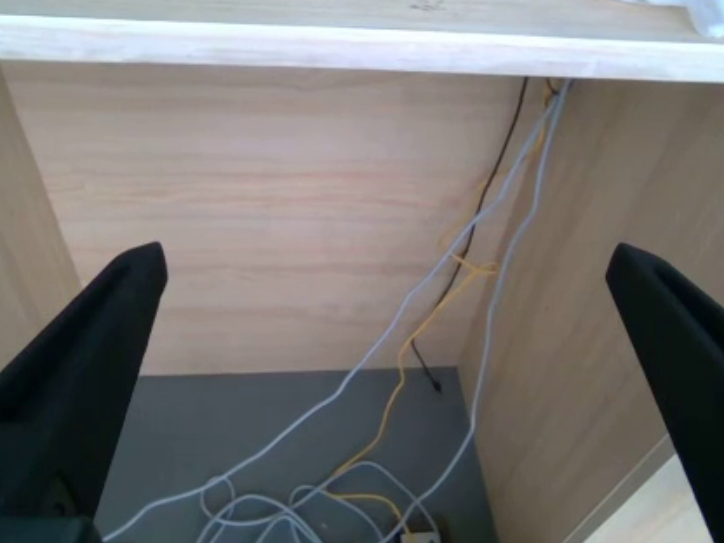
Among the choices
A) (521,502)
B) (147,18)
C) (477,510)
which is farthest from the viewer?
(477,510)

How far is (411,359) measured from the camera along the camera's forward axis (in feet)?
3.87

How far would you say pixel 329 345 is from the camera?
3.721 feet

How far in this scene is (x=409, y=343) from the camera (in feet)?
3.75

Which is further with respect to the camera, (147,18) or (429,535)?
(429,535)

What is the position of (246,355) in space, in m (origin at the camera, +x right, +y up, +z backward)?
(-0.233, -0.169, -1.132)

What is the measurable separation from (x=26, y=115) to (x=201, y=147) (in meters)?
0.22

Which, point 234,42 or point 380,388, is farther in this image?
point 380,388

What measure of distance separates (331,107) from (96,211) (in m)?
0.38

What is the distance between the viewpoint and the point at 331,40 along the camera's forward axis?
0.27 m

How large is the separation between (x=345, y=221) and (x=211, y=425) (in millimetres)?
480

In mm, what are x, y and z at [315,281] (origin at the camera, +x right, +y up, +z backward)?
(-84, -19, -1002)

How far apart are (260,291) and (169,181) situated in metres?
0.26

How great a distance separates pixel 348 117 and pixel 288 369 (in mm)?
576

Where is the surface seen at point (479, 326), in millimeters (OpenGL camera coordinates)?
(213, -105, -1082)

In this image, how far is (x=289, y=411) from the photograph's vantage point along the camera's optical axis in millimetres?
1112

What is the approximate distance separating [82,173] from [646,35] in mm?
743

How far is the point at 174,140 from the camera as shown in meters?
0.78

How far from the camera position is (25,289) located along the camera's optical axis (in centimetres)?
74.5

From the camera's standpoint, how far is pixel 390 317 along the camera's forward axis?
42.90 inches

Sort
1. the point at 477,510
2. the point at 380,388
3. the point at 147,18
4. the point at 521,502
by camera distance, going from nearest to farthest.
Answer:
1. the point at 147,18
2. the point at 521,502
3. the point at 477,510
4. the point at 380,388

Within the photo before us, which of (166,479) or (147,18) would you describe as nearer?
(147,18)

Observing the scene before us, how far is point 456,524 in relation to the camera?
101.9cm
